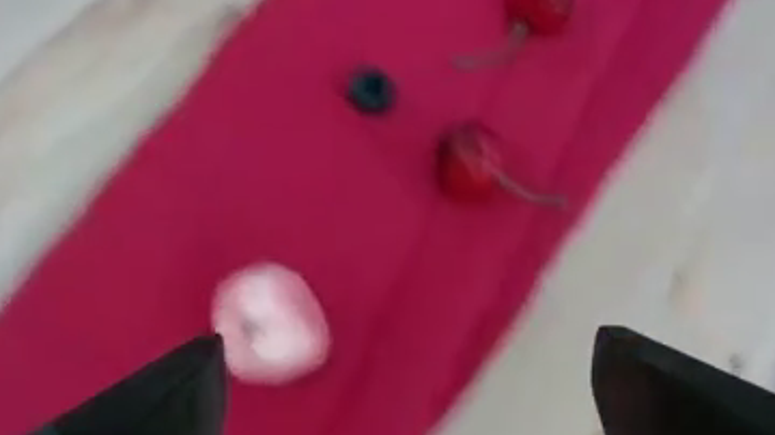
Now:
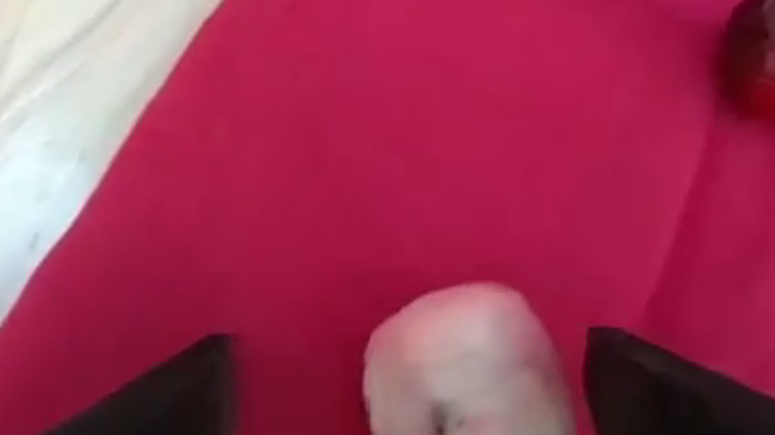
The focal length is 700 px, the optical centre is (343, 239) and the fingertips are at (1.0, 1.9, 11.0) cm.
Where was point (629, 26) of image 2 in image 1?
[385, 146]
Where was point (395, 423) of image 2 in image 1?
[229, 333]
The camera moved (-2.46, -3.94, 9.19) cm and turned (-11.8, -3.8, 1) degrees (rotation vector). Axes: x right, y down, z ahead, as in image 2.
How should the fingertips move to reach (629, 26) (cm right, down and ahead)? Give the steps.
Same point in image 1: (385, 146)
Lens distortion: small
With the camera's turn undone = (385, 146) rotated by (11.8, 3.8, -1) degrees = (432, -9)
Shift in x = 432 - 629 = -197 px
Pixels from centre = 432 - 343 = 89 px
Depth = (focal length * move right - pixels from centre * move ahead) / shift = (700 * (-2.46) - 89 * 9.19) / (-197) = (-1722 - 817.91) / (-197) = -2539.91 / (-197) = 12.9 cm
Right of the camera = (x - centre x) * depth / focal length = (629 - 343) * 12.9 / 700 = 5.3 cm
Down from the camera = (y - centre y) * depth / focal length = (26 - 239) * 12.9 / 700 = -3.9 cm
Offset = (right, down, depth) - fingertips = (5.3, -3.9, 12.9) - (1.0, 1.9, 11.0) = (4.3, -5.8, 1.9) cm
Between the fingers? no
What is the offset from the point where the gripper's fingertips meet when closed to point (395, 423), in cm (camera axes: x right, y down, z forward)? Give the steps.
Same point in image 1: (229, 333)
Lens distortion: small
With the camera's turn undone = (229, 333) rotated by (11.8, 3.8, -1) degrees = (277, 190)
Shift in y = 190 - 423 = -233 px
Pixels from centre = 190 - 239 = -49 px
Depth = (focal length * move down - pixels from centre * move ahead) / shift = (700 * (-3.94) - (-49) * 9.19) / (-233) = (-2758 - (-450.31)) / (-233) = -2307.69 / (-233) = 9.9 cm
Right of the camera = (x - centre x) * depth / focal length = (395 - 343) * 9.9 / 700 = 0.7 cm
Down from the camera = (y - centre y) * depth / focal length = (423 - 239) * 9.9 / 700 = 2.6 cm
Offset = (right, down, depth) - fingertips = (0.7, 2.6, 9.9) - (1.0, 1.9, 11.0) = (-0.3, 0.7, -1.1) cm
Between the fingers? yes
